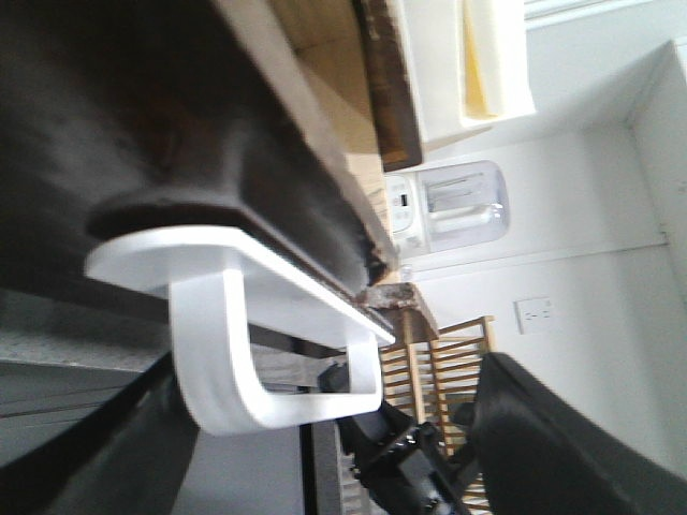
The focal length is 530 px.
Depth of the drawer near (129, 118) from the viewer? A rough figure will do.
It's 62mm away.

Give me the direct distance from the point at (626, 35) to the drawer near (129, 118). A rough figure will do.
It's about 1263mm.

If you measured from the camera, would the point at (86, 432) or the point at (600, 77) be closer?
The point at (86, 432) is in front.

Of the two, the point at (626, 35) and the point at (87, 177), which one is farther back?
The point at (626, 35) is further away.

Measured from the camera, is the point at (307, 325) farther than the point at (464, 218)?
No

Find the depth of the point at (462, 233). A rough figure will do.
It's roughly 1346mm from the lens.

